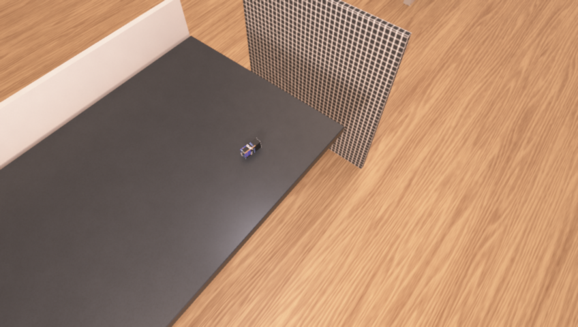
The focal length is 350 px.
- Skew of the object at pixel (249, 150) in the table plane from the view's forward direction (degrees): 47 degrees
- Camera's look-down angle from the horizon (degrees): 58 degrees
